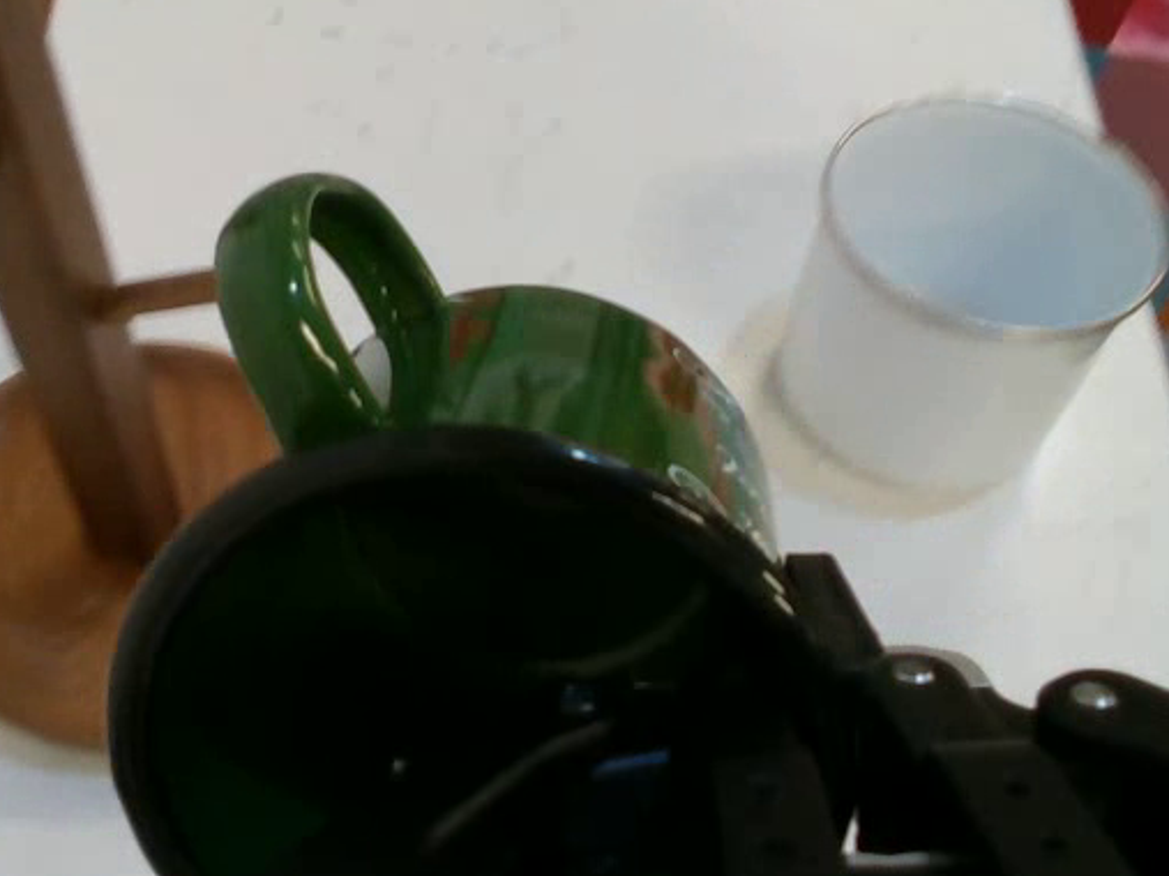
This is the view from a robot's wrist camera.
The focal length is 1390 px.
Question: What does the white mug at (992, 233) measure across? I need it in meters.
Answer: 0.102 meters or so.

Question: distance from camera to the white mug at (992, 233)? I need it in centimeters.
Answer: Around 48.6 centimeters.

